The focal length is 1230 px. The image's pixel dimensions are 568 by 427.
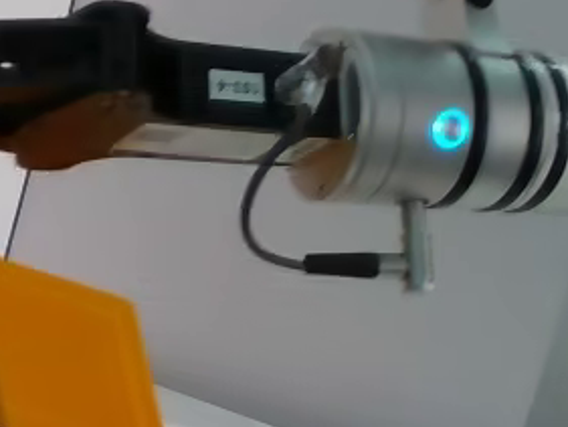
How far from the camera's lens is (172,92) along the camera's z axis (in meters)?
0.380

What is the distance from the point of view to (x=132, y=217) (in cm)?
90.1

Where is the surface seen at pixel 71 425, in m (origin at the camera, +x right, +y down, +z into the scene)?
(-0.092, 0.093, 0.540)

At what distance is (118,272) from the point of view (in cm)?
90.5

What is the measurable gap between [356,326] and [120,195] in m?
0.198

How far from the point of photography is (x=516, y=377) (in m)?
0.847

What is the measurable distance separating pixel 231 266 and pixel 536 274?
21.6 centimetres

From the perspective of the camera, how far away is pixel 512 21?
2.748 feet

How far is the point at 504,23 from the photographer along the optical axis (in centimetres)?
83.9

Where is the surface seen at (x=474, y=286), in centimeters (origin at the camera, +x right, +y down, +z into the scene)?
(13.2, 5.1, 85.0)

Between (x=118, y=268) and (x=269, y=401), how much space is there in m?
0.148

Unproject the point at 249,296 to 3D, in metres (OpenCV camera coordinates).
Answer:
(-0.025, 0.060, 0.884)

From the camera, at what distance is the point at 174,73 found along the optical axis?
0.380m

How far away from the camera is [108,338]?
53.6 centimetres

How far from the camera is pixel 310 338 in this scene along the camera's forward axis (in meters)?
0.876
